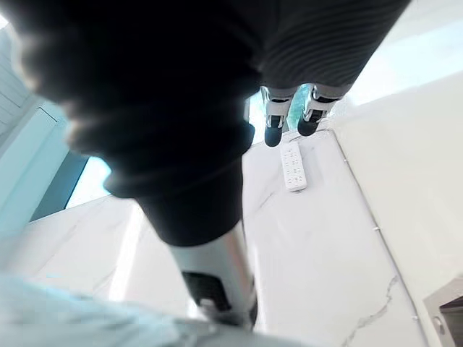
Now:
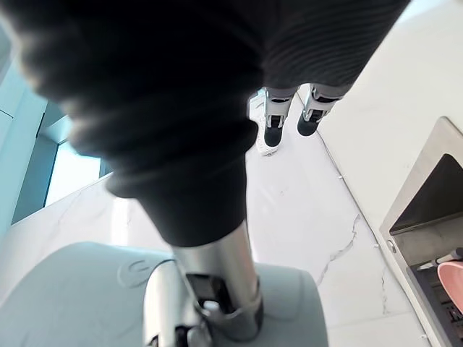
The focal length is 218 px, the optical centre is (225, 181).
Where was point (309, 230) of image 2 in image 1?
[335, 284]
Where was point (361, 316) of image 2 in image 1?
out of view
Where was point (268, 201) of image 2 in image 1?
[290, 242]
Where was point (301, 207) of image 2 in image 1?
[328, 256]
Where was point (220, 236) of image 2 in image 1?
on the gripper
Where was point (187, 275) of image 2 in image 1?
on the gripper
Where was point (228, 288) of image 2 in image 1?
on the gripper
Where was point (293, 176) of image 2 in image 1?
[321, 219]
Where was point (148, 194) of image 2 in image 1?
on the gripper
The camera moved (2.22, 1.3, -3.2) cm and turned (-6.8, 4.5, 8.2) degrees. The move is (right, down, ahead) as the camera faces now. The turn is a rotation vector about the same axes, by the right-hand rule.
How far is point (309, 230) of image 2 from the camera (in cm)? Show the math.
In image 1: (335, 284)
Lens distortion: small
With the camera's turn undone = (335, 284) rotated by (6.8, -4.5, -8.2) degrees = (321, 237)
Shift in x = 321 - 309 = 12 px
Pixels from centre = 321 - 225 = 96 px
Depth = (focal length * move right - pixels from centre * move ahead) / shift = (218 * 2.22 - 96 * (-3.2)) / 12 = (483.96 - (-307.2)) / 12 = 791.16 / 12 = 65.9 cm
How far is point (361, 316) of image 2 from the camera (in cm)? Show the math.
In image 1: out of view, so can't triangulate
Depth: about 53.1 cm
